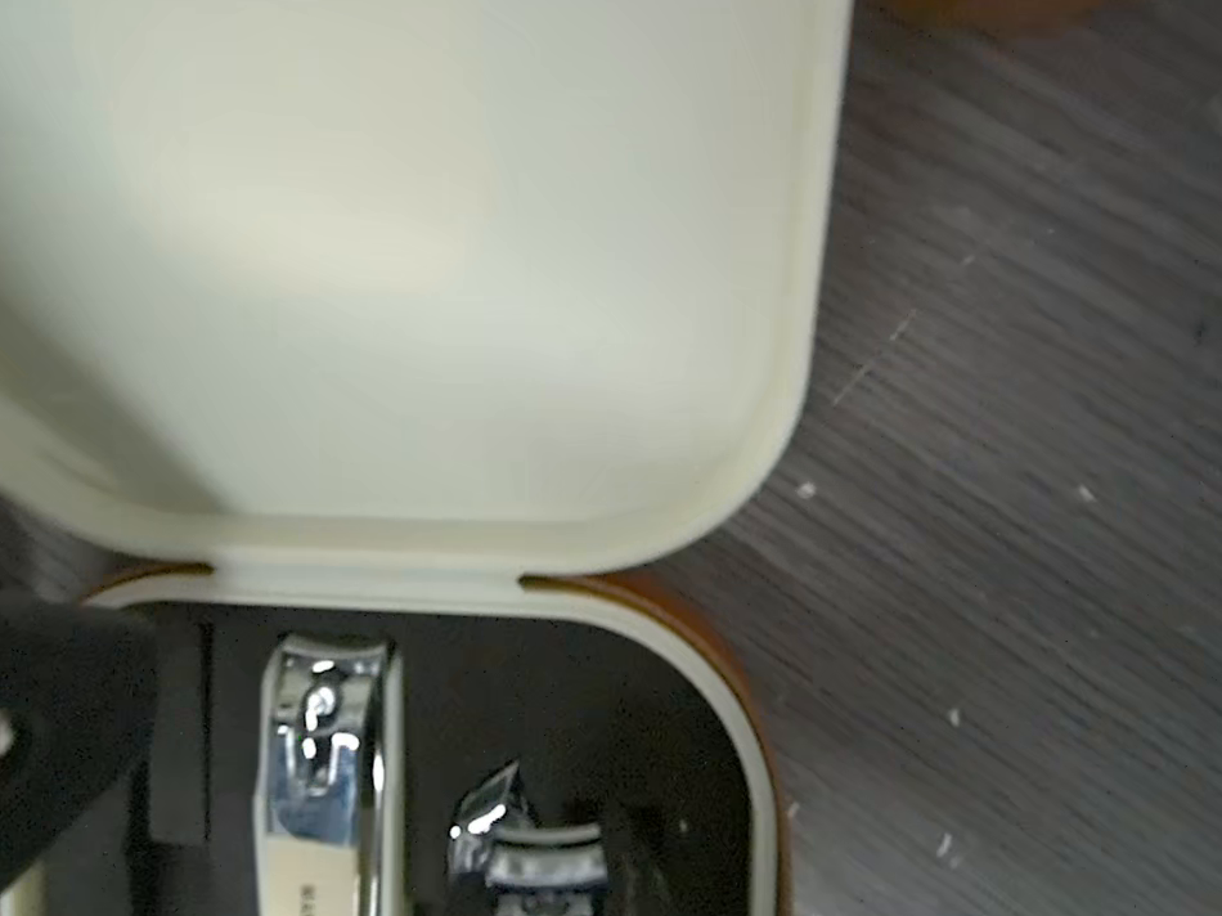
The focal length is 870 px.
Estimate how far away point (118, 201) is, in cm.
8.5
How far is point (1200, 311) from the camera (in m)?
0.116
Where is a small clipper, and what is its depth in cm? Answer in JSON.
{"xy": [328, 781], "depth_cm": 11.3}
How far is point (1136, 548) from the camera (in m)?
0.118
